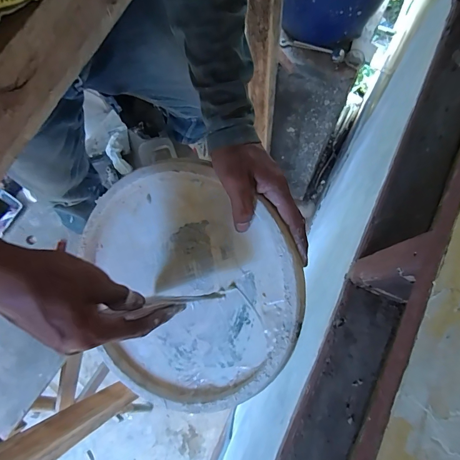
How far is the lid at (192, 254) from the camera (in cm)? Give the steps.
Edges: (195, 160), (195, 413)
True size: about 30.0 cm
Size in pixels = 413 - 160 = 253 px
Focal length: about 350 px
Depth = focal length * true size / size in pixels = 350 * 30.0 / 253 = 41.5 cm
